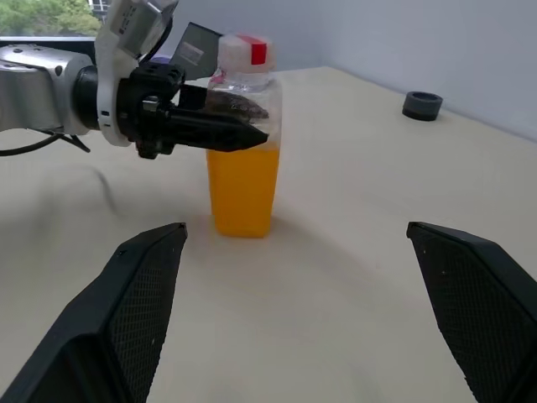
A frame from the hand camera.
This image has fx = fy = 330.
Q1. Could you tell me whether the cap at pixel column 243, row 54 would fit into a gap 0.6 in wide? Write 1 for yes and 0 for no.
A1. 0

